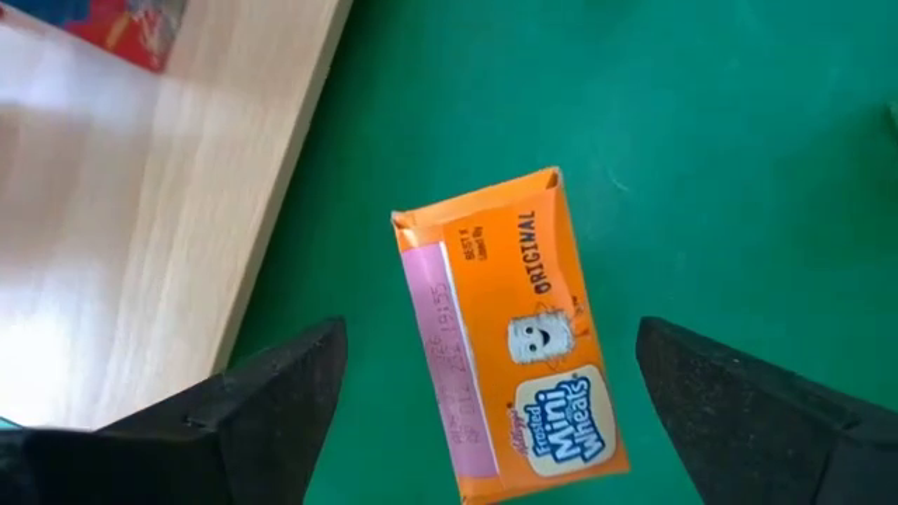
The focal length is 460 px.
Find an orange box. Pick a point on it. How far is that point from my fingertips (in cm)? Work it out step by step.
Where the fingertips would meet: pixel (495, 336), depth ≈ 11.0 cm
Orange box: pixel (487, 246), depth ≈ 10.4 cm
Ahead = object depth - fingertip depth = 10.4 - 11.0 = -0.6 cm
Right of the fingertips ≈ -0.2 cm
Down from the fingertips ≈ -2.1 cm
Total distance = sqrt(ahead^2 + right^2 + down^2) = sqrt((-0.6)^2 + (-0.2)^2 + (-2.1)^2) = 2.2 cm
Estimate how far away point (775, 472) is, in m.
0.067
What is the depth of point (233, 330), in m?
0.201
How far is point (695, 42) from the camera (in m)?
0.209
